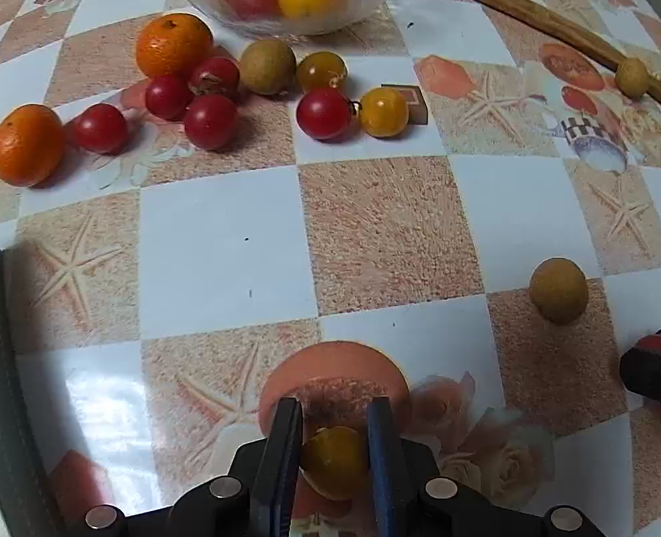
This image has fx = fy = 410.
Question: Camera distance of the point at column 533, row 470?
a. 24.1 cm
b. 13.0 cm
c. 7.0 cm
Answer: b

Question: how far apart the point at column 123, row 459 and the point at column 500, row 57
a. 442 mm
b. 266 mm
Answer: b

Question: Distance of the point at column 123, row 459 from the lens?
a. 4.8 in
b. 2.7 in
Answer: a

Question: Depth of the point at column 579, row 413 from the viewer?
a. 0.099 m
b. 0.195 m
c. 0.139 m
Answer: c

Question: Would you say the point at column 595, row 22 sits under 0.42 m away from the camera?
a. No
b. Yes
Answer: b

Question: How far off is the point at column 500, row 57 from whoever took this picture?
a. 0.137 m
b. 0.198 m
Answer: b

